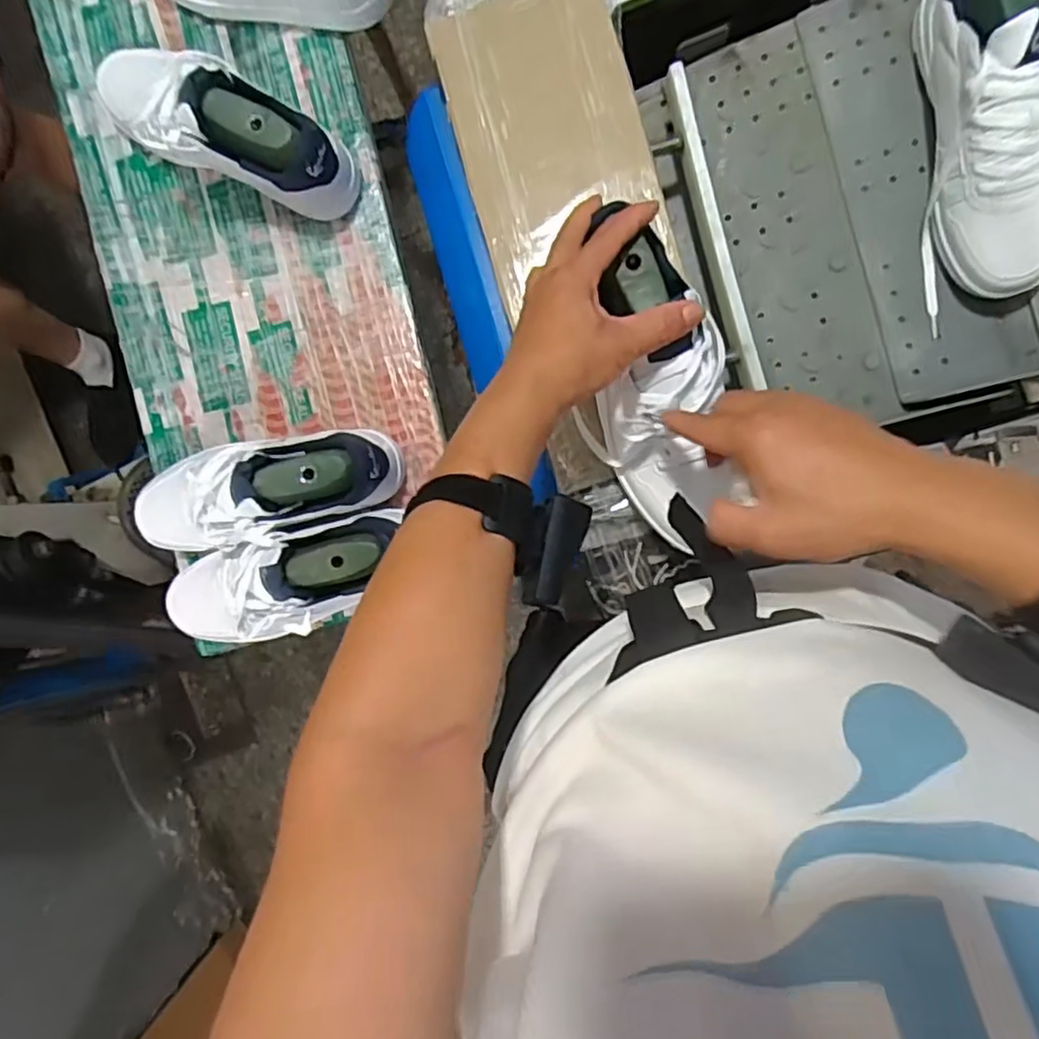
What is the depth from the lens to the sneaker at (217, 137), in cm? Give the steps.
Edge pixels: (96, 72), (361, 180)
Real size across the line of sight ≈ 27.4 cm
Apparent size = √((361 − 96)² + (180 − 72)²) = 286 px
Focal length ≈ 690 px
Distance = focal length × real size / apparent size = 690 × 27.4 / 286 = 66.1 cm
